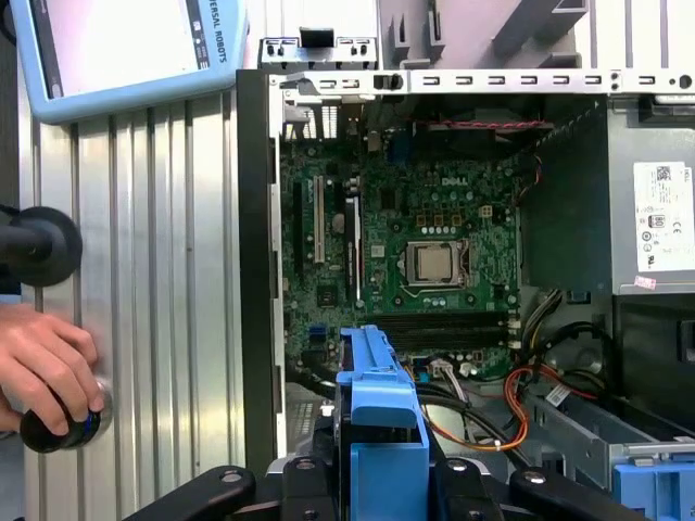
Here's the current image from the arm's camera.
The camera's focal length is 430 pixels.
> Determine whether the spot at x=222, y=406 is positioned farther from the camera than the spot at x=263, y=332. Return a boolean.
true
> How far off is the motherboard located at x=436, y=205 from whoever took this picture? (in inches) Answer in a sentence.
The motherboard located at x=436, y=205 appears at a camera distance of 17.2 in.
> What is the depth value of the spot at x=308, y=283? (in inches) Answer in a sentence.
The estimated depth of the spot at x=308, y=283 from the camera is 17.0 in.
> Which is further into the scene, the spot at x=90, y=382 or the spot at x=668, y=152? Answer in a sentence.
Seen from the camera, of the spot at x=90, y=382 and the spot at x=668, y=152 the further one is the spot at x=90, y=382.
